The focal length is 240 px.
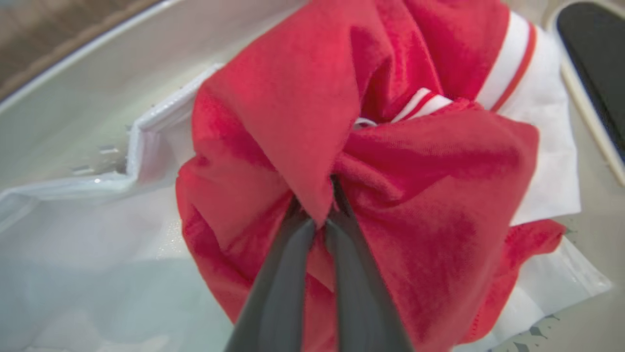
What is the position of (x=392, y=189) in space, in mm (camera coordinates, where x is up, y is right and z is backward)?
(-8, 30, -89)

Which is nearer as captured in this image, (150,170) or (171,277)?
(150,170)

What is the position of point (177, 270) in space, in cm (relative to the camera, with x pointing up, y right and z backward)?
(-5.8, -7.7, -13.1)

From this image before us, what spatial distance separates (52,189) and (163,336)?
10.4 cm

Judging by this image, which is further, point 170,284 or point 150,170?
point 170,284

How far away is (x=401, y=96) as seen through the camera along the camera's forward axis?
10.0 cm

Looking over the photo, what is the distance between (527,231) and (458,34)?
0.10m

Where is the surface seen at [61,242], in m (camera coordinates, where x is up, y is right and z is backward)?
(-0.031, -0.102, -0.090)

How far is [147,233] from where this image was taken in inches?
4.74

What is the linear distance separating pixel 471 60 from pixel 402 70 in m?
0.03

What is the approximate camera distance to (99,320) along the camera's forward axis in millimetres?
112

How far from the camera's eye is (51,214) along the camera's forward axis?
0.09 metres

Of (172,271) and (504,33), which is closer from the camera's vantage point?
(504,33)

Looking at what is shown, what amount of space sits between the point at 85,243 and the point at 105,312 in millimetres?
44

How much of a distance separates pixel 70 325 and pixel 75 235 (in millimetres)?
49

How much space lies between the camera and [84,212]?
94 millimetres

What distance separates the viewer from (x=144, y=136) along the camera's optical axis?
0.09 m

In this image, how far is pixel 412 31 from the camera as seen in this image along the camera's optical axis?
0.310 feet

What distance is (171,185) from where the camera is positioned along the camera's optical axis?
119mm

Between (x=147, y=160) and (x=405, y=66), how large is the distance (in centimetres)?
11.6

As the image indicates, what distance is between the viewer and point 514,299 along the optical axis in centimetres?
13.0
